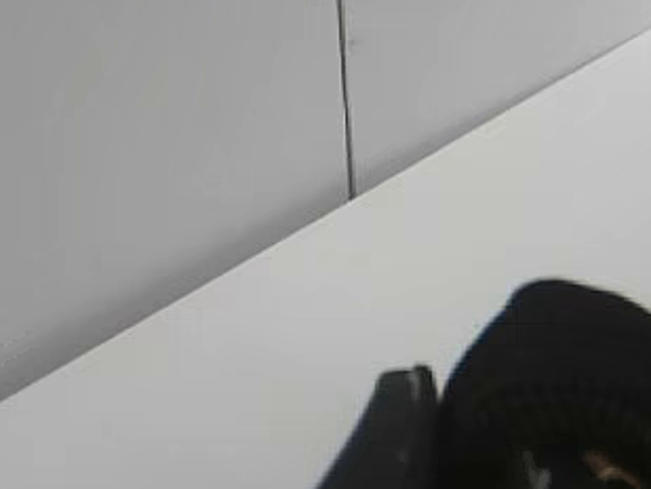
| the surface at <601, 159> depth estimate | 65 cm. |
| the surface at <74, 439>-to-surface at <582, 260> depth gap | 9 cm. |
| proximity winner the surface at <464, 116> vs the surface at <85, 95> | The surface at <85, 95>. |
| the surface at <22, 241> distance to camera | 50 cm. |
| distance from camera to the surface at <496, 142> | 68 cm. |
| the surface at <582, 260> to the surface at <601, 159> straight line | 12 cm. |
